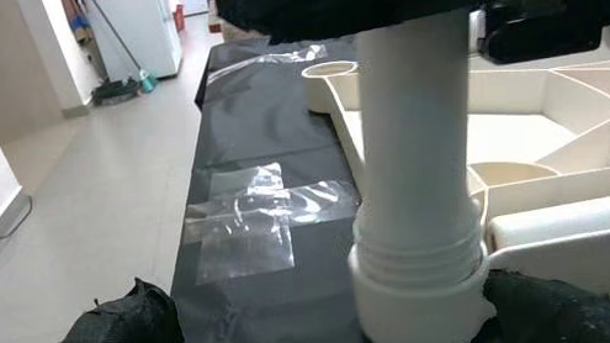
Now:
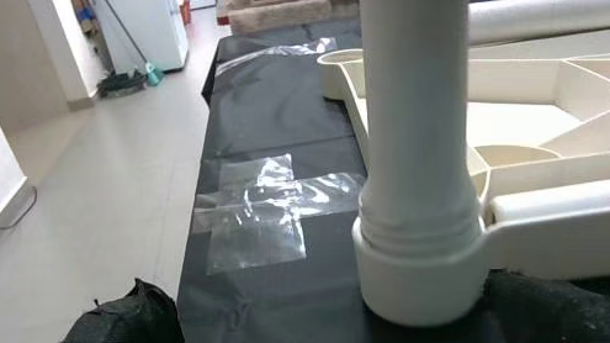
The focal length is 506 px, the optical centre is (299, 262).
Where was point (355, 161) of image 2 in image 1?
[342, 168]
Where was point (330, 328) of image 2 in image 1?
[318, 337]
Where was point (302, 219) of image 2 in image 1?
[292, 227]
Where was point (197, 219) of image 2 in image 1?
[188, 229]
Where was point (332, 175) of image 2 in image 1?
[321, 183]
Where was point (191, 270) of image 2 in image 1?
[181, 280]
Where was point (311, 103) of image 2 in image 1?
[300, 111]
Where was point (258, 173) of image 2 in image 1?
[248, 182]
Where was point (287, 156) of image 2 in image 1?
[276, 165]
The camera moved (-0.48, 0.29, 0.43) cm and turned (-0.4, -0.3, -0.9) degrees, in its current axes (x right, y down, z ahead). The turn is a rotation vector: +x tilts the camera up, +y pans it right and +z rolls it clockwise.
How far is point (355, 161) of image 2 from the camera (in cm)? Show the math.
In image 1: (342, 168)
Lens distortion: small
Corrected for the turn = (342, 168) rotated by (0.4, 0.3, 0.9) degrees = (346, 165)
Disparity in x = 346 − 355 = -9 px, too small to triangulate
Depth ≈ 38.8 cm
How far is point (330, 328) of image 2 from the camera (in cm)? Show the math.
In image 1: (318, 337)
Lens distortion: small
Corrected for the turn = (318, 337) rotated by (0.4, 0.3, 0.9) degrees = (319, 334)
Disparity in x = 319 − 330 = -11 px
Pixels from centre = 319 − 299 = 20 px
Depth = (focal length × move right − pixels from centre × move ahead) ÷ disparity = (506 × (-0.48) − 20 × 0.43) ÷ (-11) = (-242.88 − 8.6) ÷ (-11) = -251.48 ÷ (-11) = 22.9 cm
